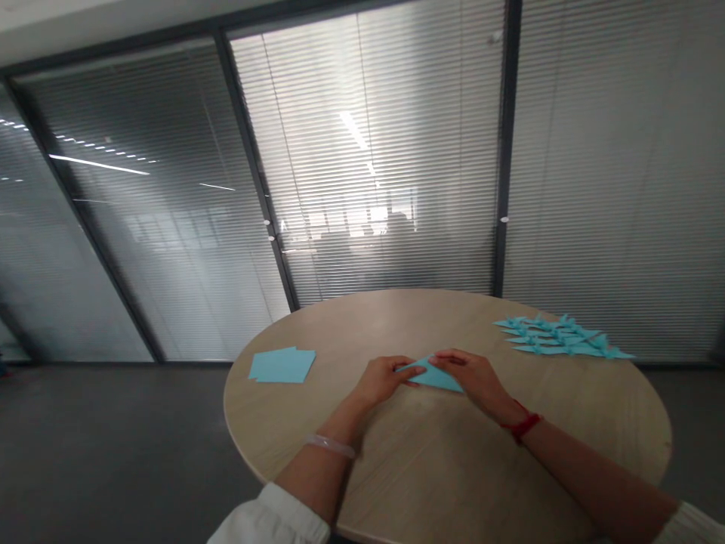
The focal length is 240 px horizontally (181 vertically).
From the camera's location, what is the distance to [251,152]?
109.1 centimetres

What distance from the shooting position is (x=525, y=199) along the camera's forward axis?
107.1cm

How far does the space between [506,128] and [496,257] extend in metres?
0.701

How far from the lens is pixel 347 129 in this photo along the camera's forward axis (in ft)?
8.453

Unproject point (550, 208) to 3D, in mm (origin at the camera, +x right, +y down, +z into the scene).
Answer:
(826, -371, 1071)

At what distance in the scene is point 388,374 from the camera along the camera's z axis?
37.5 cm

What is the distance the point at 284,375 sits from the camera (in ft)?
1.660

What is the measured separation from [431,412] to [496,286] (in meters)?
1.048

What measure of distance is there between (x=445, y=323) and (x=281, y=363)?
45.1 centimetres

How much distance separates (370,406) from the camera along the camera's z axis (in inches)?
13.09

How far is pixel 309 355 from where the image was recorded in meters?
0.574

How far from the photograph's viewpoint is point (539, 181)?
105.0 centimetres

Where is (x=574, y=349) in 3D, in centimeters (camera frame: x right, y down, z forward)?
(44.4, 21.4, 51.0)

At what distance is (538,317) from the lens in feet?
2.115

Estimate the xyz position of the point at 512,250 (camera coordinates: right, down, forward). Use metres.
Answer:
(0.712, -0.135, 1.158)
